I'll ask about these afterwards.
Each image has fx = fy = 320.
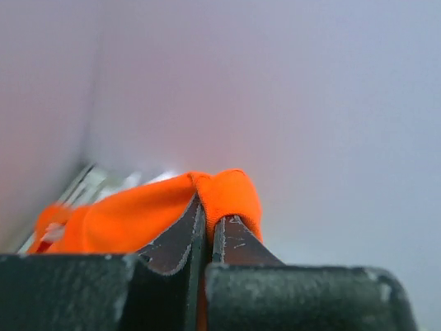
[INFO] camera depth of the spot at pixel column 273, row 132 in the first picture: 475 millimeters
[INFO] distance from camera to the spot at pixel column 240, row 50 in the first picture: 403 millimeters
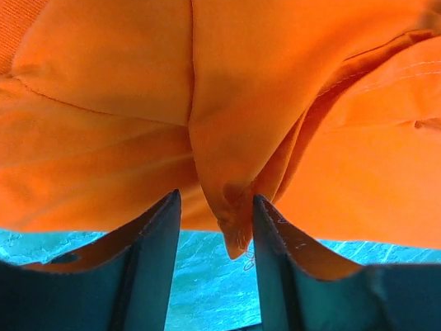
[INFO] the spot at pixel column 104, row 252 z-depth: 81 millimeters
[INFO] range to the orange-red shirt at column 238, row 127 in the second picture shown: 139 millimeters
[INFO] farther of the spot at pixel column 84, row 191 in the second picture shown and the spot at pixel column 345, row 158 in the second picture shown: the spot at pixel column 345, row 158 in the second picture shown
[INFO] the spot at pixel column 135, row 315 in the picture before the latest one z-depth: 40 millimeters
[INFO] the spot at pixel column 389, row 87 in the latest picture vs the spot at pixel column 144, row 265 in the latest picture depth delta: 72 millimeters
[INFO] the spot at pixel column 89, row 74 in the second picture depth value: 108 millimeters
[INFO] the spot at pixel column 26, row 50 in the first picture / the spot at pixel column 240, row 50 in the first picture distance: 233 millimeters
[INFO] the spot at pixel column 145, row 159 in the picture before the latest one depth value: 610 millimeters
